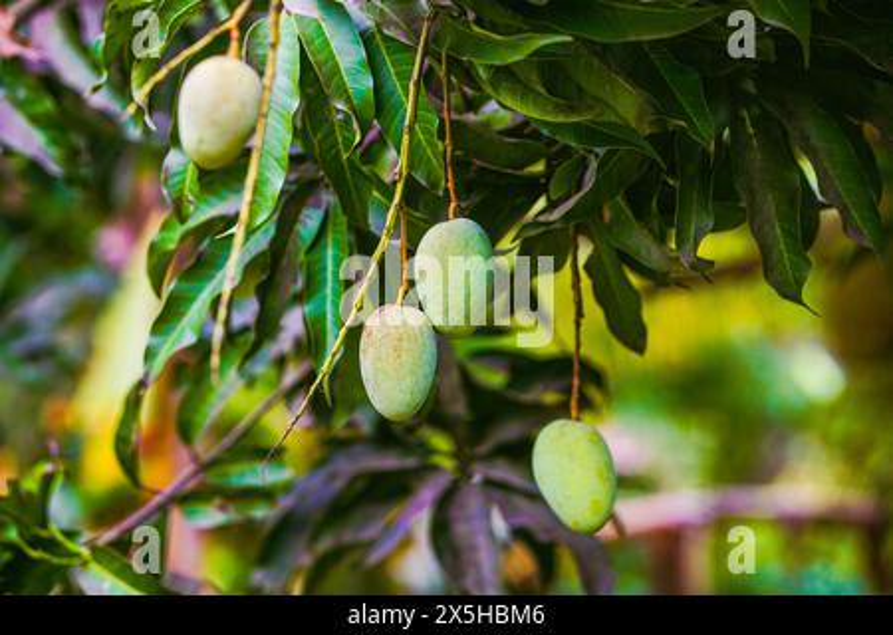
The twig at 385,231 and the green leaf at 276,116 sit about 0.18 m from each other.
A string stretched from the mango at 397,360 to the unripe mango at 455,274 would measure 0.08 m.
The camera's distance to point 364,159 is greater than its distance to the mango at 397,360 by 0.29 m.
